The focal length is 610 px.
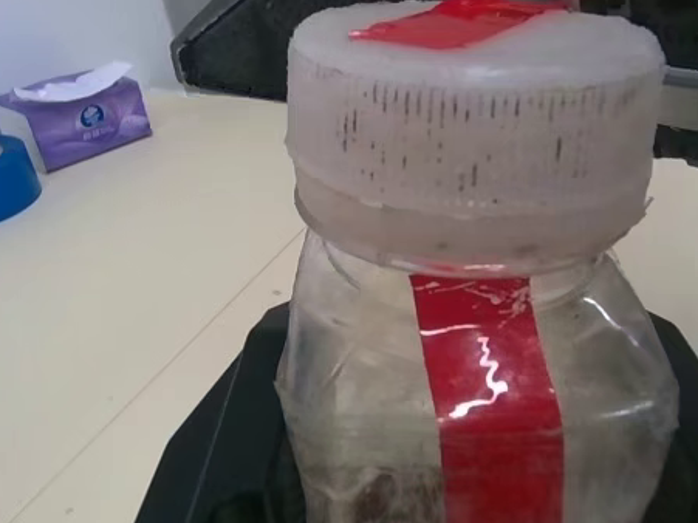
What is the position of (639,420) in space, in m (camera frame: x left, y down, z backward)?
(-0.028, 0.015, -0.056)

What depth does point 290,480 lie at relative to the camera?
6.1 cm

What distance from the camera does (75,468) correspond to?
0.979ft

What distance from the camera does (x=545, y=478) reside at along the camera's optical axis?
0.057m

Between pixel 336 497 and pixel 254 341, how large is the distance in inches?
0.88

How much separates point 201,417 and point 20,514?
0.870 feet

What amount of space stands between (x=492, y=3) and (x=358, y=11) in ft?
0.051

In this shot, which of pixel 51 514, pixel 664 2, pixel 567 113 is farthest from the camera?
pixel 51 514

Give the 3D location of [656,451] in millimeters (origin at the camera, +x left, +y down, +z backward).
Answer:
(-30, 19, -58)

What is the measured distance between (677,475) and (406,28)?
5.3 cm

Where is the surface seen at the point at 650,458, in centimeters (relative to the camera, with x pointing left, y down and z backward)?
(-3.0, 2.0, -5.8)

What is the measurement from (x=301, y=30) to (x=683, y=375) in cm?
5.6

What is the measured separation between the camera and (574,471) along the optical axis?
5.7 cm

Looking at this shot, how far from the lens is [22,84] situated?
67.5 cm

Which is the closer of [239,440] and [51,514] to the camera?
[239,440]

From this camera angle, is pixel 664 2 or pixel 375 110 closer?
pixel 375 110

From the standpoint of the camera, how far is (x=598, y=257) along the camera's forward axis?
61mm

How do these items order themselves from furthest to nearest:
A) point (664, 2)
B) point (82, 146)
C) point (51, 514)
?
point (82, 146) > point (51, 514) > point (664, 2)

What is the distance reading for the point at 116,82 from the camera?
62.4cm

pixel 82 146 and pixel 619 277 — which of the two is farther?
pixel 82 146

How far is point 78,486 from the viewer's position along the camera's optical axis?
0.947 feet

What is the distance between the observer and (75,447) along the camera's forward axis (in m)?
0.308
